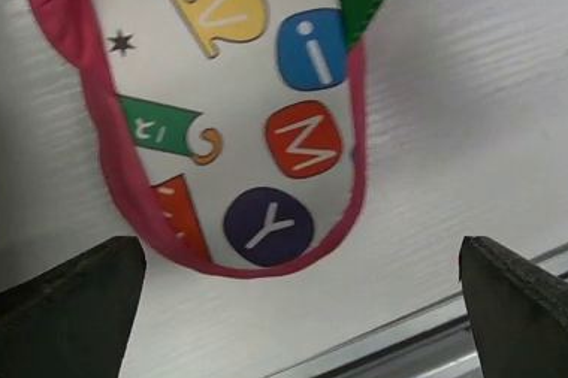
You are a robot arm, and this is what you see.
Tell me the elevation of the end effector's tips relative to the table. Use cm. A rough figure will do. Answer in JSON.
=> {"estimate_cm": 6}
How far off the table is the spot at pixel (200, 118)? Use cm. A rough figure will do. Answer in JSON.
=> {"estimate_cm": 4}
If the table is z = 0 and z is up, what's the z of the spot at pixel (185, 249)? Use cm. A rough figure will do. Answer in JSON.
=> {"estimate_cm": 4}
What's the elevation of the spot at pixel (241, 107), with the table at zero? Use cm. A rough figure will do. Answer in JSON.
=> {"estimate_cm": 4}
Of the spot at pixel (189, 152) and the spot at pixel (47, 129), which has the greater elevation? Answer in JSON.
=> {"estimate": "spot at pixel (189, 152)"}
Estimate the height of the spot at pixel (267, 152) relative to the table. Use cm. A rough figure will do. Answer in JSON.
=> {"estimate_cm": 4}
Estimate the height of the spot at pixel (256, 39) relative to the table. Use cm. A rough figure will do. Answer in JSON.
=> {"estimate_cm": 4}
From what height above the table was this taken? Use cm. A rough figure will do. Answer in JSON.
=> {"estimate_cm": 20}
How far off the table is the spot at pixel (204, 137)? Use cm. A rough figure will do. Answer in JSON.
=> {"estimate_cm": 4}
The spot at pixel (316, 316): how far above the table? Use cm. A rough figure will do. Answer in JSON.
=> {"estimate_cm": 0}
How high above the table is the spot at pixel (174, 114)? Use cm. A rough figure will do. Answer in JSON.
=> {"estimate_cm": 4}
